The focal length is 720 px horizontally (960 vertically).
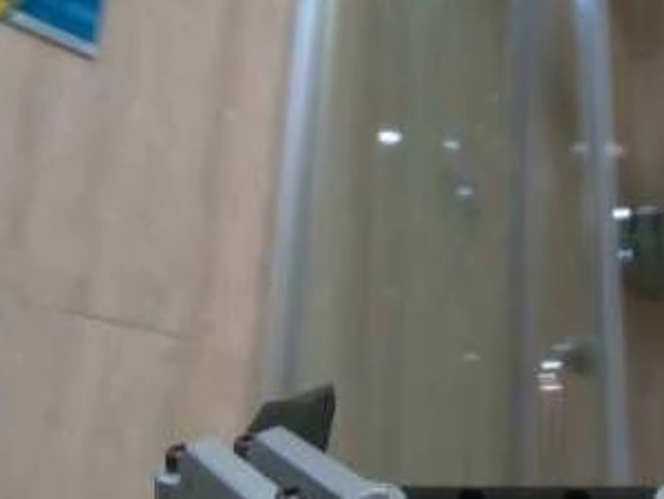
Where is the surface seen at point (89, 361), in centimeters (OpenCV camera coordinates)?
(-24.3, 8.3, 80.2)

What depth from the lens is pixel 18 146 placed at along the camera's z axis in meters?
0.792

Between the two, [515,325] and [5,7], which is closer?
[515,325]

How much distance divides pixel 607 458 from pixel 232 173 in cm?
54.7

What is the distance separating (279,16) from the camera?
0.990 metres

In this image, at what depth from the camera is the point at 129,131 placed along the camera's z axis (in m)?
0.856

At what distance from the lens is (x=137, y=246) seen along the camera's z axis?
844 millimetres

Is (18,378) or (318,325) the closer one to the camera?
(18,378)

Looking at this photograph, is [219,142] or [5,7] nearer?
[5,7]

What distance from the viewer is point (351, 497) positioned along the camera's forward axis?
0.135 metres

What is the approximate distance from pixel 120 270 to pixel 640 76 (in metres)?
1.139

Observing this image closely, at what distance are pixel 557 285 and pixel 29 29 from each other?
0.586m

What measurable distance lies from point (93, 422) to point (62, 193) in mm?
181

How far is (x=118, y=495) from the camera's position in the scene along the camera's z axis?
2.623ft

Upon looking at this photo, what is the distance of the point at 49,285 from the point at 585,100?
550mm

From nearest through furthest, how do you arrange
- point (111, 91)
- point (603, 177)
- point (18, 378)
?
point (603, 177), point (18, 378), point (111, 91)

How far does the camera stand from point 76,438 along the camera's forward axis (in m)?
0.787

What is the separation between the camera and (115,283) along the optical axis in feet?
2.714

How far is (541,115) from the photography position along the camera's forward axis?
0.621 m

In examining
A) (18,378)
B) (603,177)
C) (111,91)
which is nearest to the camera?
(603,177)

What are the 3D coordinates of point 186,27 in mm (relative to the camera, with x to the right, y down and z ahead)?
(-175, -206, 911)

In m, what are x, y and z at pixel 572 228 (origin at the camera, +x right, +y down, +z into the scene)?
(0.204, -0.013, 0.588)

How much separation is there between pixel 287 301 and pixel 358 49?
29.2 centimetres
